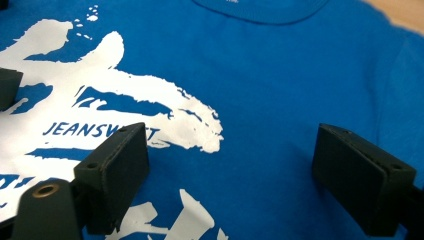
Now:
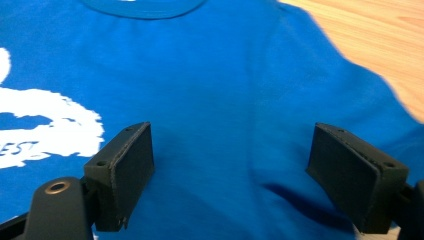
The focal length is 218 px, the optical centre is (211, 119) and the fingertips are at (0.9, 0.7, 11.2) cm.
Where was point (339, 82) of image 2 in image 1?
out of view
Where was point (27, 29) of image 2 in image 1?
[138, 16]
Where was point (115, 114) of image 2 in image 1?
[231, 113]
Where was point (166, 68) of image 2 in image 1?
[279, 74]
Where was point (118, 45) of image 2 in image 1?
[229, 44]
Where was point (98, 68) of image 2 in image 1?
[210, 63]
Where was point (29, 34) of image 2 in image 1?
[140, 21]
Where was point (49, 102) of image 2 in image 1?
[164, 91]
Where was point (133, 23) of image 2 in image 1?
[243, 24]
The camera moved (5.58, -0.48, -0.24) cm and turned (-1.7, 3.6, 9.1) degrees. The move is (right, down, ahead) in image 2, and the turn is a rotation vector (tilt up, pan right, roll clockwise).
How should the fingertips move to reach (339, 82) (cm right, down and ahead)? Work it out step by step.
In image 1: out of view, so can't triangulate
Depth: about 12.7 cm
Right of the camera = (x - centre x) * depth / focal length = (339 - 211) * 12.7 / 218 = 7.5 cm
Down from the camera = (y - centre y) * depth / focal length = (82 - 119) * 12.7 / 218 = -2.2 cm
Offset = (right, down, depth) - fingertips = (7.5, -2.2, 12.7) - (0.9, 0.7, 11.2) = (6.6, -2.9, 1.5) cm
Would the fingertips close on that exact spot? no
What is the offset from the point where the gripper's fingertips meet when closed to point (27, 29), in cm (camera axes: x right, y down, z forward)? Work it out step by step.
In image 1: (138, 16)
Lens distortion: small
Without the rotation = (138, 16) rotated by (1.7, -3.6, -9.1) degrees = (105, 20)
Shift in x = 105 - 27 = 78 px
Pixels from centre = 105 - 211 = -106 px
Depth = (focal length * move right - pixels from centre * move ahead) / shift = (218 * 5.58 - (-106) * (-0.24)) / 78 = (1216.44 - 25.44) / 78 = 1191 / 78 = 15.3 cm
Right of the camera = (x - centre x) * depth / focal length = (27 - 211) * 15.3 / 218 = -12.9 cm
Down from the camera = (y - centre y) * depth / focal length = (29 - 119) * 15.3 / 218 = -6.3 cm
Offset = (right, down, depth) - fingertips = (-12.9, -6.3, 15.3) - (0.9, 0.7, 11.2) = (-13.8, -7.0, 4.1) cm
Would the fingertips close on that exact spot? no
